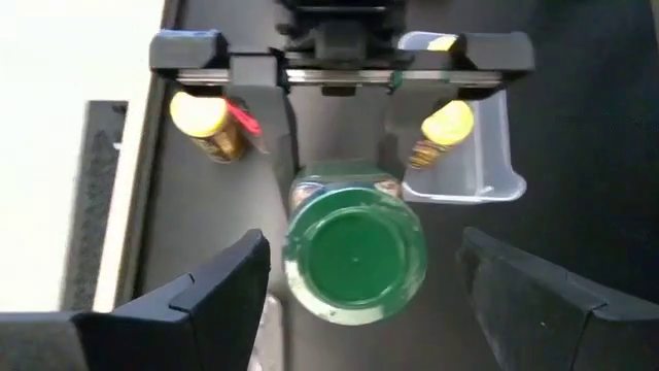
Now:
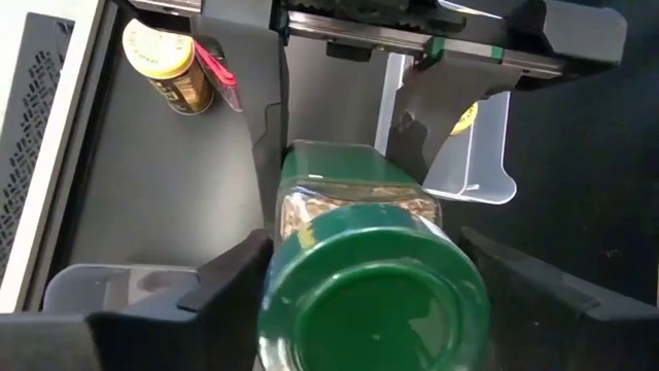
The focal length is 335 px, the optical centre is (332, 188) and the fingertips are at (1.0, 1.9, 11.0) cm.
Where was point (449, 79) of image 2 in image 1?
[408, 99]
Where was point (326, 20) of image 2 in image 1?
[318, 72]
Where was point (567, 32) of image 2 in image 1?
[487, 53]
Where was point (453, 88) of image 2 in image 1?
[412, 104]
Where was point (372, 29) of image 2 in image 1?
[351, 72]
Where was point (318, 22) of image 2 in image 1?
[312, 74]
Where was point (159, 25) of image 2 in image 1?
[199, 93]
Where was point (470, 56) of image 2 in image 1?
[423, 80]
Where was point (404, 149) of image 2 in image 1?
[385, 155]
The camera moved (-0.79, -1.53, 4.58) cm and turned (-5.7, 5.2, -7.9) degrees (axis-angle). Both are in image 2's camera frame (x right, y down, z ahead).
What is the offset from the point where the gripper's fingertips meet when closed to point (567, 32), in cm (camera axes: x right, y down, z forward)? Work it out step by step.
Same point in image 1: (487, 53)
Lens distortion: small
Without the rotation = (487, 53) rotated by (5.7, -5.2, 7.9) degrees = (476, 40)
Shift in x = 476 − 567 = -91 px
Pixels from centre = 476 − 332 = 144 px
Depth = (focal length × move right − pixels from centre × move ahead) / shift = (335 × (-0.79) − 144 × 4.58) / (-91) = (-264.65 − 659.52) / (-91) = -924.17 / (-91) = 10.2 cm
Right of the camera ≈ 7.3 cm
Down from the camera ≈ -4.8 cm
Offset = (right, down, depth) − fingertips = (7.3, -4.8, 10.2) − (1.0, 1.9, 11.0) = (6.3, -6.7, -0.8) cm
Between the fingers? no
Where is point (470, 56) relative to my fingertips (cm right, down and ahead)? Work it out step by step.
Same point in image 1: (423, 80)
Lens distortion: small
Without the rotation = (423, 80) rotated by (5.7, -5.2, 7.9) degrees = (410, 57)
Shift in x = 410 − 470 = -60 px
Pixels from centre = 410 − 332 = 78 px
Depth = (focal length × move right − pixels from centre × move ahead) / shift = (335 × (-0.79) − 78 × 4.58) / (-60) = (-264.65 − 357.24) / (-60) = -621.89 / (-60) = 10.4 cm
Right of the camera = (x − centre x) × depth / focal length = (470 − 332) × 10.4 / 335 = 4.3 cm
Down from the camera = (y − centre y) × depth / focal length = (56 − 188) × 10.4 / 335 = -4.1 cm
Offset = (right, down, depth) − fingertips = (4.3, -4.1, 10.4) − (1.0, 1.9, 11.0) = (3.3, -6.0, -0.6) cm
Between the fingers? no
